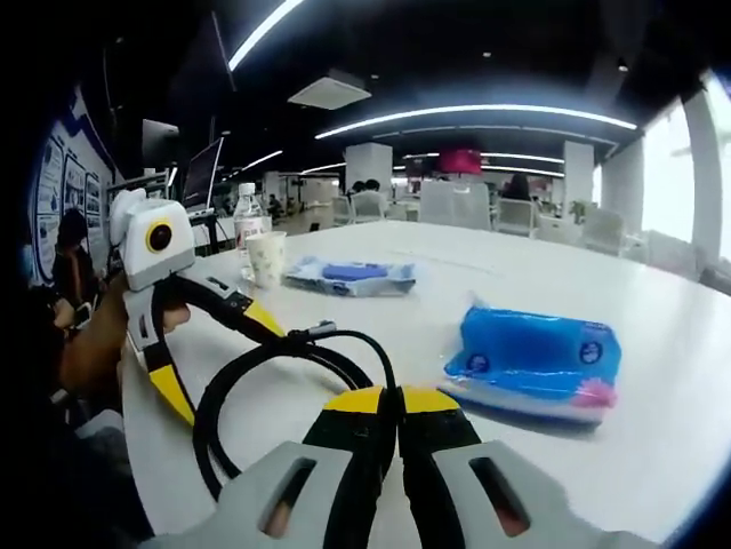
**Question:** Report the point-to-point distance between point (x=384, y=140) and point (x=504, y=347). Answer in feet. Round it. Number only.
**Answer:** 19

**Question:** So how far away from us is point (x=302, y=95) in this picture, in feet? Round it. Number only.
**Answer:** 8

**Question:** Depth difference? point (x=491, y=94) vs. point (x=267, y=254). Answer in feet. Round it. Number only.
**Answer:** 8

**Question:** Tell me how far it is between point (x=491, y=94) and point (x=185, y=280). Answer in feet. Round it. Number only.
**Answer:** 14

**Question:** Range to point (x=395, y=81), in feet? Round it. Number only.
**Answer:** 9

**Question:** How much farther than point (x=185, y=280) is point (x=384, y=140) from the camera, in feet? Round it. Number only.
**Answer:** 16

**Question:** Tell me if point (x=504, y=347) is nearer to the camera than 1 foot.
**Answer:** yes

